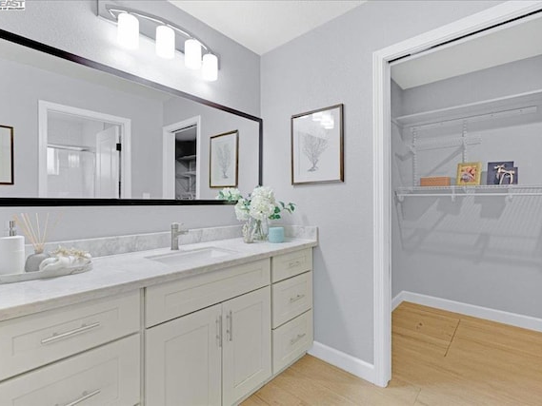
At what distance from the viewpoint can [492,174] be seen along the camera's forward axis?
263cm

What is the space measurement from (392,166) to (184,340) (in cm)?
249

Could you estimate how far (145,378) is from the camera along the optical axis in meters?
1.15

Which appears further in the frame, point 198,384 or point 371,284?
point 371,284

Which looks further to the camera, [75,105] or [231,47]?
[231,47]

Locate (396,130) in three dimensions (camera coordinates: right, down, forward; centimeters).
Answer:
(132, -76, 301)

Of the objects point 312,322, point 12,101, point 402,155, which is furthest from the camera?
point 402,155

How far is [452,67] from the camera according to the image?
2.72 m

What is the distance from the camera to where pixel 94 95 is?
1537 mm

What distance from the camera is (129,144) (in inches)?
65.9

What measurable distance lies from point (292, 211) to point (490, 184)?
186cm

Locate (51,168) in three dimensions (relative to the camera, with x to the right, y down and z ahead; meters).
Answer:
(-1.06, -0.17, 1.38)

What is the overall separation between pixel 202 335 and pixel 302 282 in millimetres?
870

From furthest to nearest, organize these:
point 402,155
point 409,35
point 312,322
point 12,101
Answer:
point 402,155 > point 312,322 > point 409,35 > point 12,101

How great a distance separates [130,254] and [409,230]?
2810 millimetres

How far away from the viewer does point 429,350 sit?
2.22 meters

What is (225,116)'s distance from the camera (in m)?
2.20

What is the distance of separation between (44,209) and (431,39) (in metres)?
2.22

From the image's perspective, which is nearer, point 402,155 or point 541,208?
point 541,208

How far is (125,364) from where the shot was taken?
1.10 m

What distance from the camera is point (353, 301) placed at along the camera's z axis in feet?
6.41

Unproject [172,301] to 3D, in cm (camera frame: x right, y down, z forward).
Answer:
(-43, 43, 125)

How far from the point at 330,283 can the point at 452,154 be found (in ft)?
6.42
